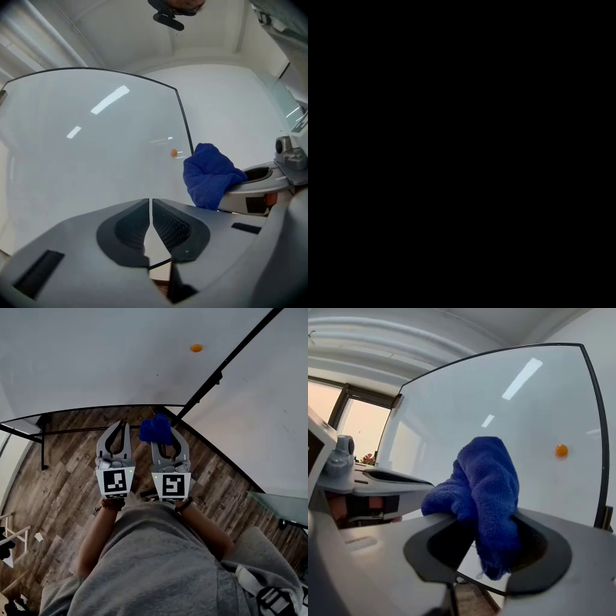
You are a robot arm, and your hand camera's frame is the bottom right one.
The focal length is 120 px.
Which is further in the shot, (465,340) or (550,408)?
(465,340)

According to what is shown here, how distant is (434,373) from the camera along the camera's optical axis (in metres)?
0.595

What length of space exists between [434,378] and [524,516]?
754 millimetres

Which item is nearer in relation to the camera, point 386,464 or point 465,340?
point 386,464

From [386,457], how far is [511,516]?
0.801 m

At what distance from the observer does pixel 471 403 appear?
1.279 ft

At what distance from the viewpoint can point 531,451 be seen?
258 millimetres

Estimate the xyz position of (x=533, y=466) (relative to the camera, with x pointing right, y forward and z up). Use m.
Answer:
(0.172, 0.252, -0.015)

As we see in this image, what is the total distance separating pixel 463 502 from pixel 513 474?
5.0cm

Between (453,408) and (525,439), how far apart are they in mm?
306

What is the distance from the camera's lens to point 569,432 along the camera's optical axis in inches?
8.06

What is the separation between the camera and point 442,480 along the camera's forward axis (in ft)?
1.325

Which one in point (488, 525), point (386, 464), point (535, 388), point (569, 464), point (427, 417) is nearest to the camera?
point (488, 525)

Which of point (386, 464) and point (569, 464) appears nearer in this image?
point (569, 464)

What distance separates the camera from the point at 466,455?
10.9 cm

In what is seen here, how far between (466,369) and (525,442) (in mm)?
444

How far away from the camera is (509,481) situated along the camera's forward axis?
0.295ft

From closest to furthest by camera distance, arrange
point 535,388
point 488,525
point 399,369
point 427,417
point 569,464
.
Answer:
point 488,525
point 569,464
point 535,388
point 427,417
point 399,369

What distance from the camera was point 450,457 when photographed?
1.316 ft

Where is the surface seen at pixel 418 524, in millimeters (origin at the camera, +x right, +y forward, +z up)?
(-30, 75, -42)

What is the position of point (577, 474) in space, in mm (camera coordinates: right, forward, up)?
(262, 189, -38)

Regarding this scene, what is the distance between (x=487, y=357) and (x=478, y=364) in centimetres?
4.9

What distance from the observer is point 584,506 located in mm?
172
